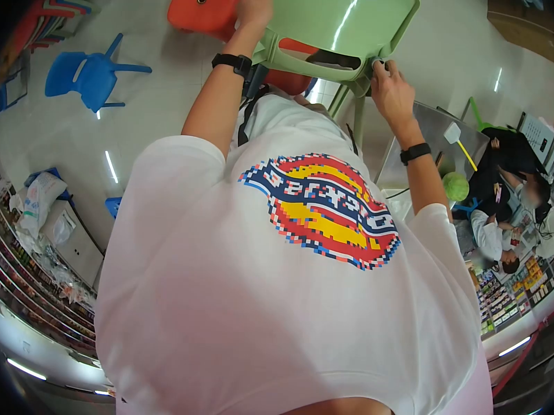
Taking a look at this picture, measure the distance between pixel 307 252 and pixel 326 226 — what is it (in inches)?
1.58

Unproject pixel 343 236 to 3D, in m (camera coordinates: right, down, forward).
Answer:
(0.069, 0.031, 0.216)

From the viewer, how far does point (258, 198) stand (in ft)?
0.728

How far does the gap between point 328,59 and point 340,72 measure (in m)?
0.125

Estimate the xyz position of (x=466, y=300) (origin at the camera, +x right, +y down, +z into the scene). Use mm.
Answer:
(243, 123, 171)

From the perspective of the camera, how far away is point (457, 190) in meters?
0.862

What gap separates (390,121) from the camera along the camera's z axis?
0.378 metres

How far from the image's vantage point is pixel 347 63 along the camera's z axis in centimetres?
43.9

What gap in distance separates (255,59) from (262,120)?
0.516 feet

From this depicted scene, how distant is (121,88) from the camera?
3.511 ft

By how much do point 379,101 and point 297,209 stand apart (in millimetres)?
333

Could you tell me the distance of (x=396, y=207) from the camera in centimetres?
109.5

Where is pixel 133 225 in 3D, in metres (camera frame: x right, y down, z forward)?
(-0.149, 0.019, 0.184)

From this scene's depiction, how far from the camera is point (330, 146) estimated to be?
1.101ft

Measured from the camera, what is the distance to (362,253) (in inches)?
8.54

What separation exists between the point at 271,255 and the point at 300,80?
0.687 meters

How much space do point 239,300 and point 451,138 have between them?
4.125 ft

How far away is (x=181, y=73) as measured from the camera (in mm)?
1022
